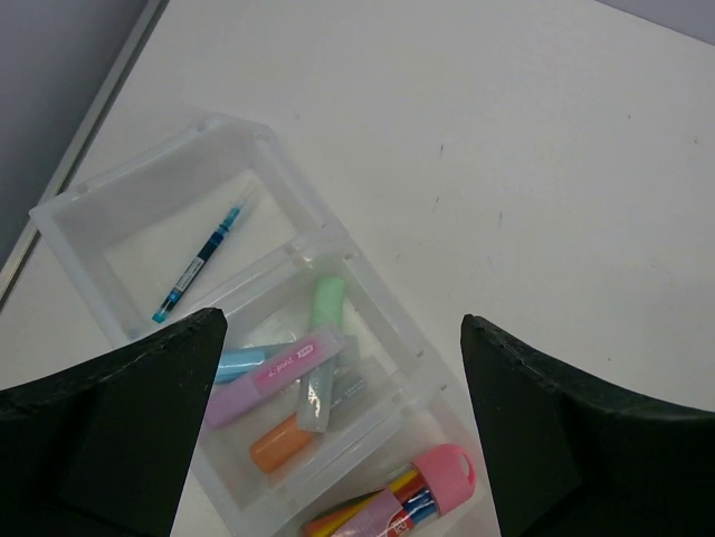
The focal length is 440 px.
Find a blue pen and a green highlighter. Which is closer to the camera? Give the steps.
Blue pen: pixel (241, 207), depth: about 37.8 cm
Green highlighter: pixel (316, 385), depth: about 31.8 cm
Comparison: 31.8 < 37.8
Answer: green highlighter
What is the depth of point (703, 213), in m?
0.46
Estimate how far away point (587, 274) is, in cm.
41.5
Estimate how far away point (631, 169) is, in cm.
45.6
